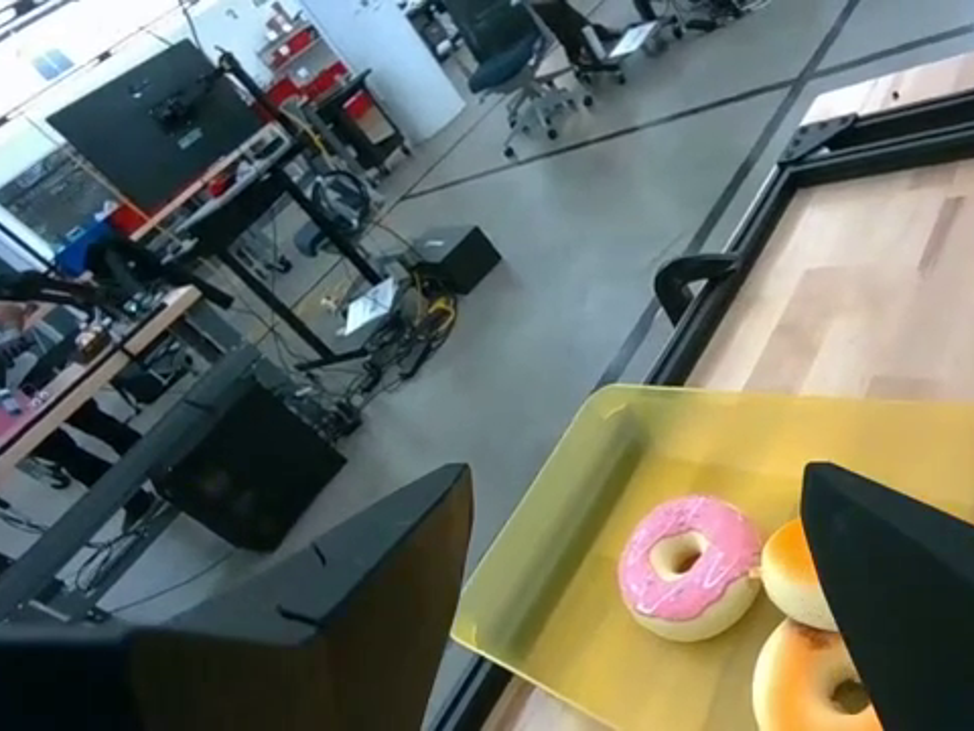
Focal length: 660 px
The correct sideways move for the gripper to avoid the yellow bin at (658, 445) is to the left.
In the image, the sideways direction toward the pink donut for the gripper is right.
Considering only the image's vertical axis, the way the yellow bin at (658, 445) lies from the pink donut is up.
